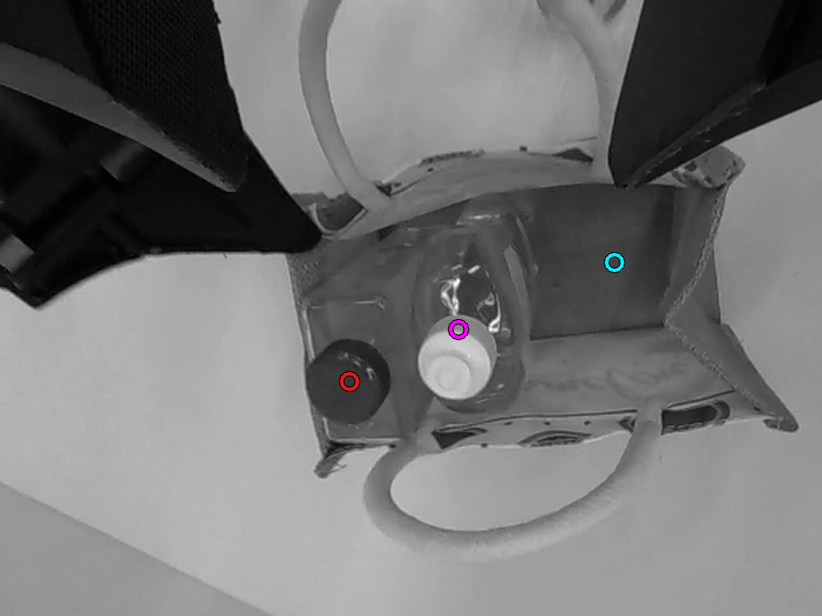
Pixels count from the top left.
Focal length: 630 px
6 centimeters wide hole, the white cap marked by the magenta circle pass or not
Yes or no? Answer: yes
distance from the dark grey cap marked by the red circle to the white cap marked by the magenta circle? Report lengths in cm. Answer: about 5.2 centimeters
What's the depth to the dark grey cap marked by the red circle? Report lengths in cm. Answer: about 26.5 centimeters
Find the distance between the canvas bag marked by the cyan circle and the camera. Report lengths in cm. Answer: about 40.5 centimeters
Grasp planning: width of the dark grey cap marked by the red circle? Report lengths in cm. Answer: about 3.7 centimeters
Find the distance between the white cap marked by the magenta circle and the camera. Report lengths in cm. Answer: about 25.4 centimeters
